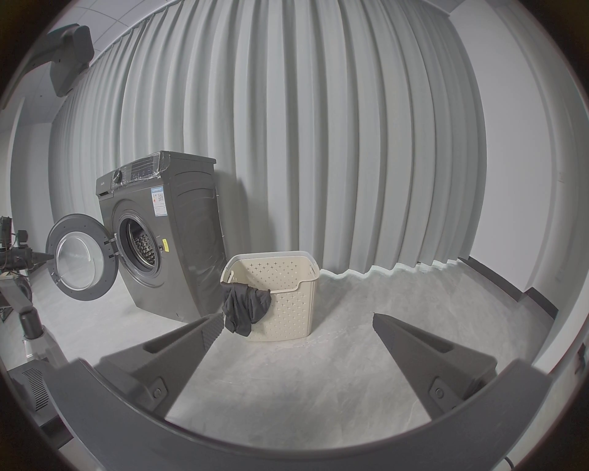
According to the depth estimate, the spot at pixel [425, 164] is 0.862 m from the camera.
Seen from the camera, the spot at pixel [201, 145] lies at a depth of 0.901 m.
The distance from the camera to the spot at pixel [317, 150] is 0.882 m.
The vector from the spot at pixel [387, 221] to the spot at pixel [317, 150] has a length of 0.699 m.
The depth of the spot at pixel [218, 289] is 0.849 m.
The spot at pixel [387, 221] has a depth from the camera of 1.059 m.
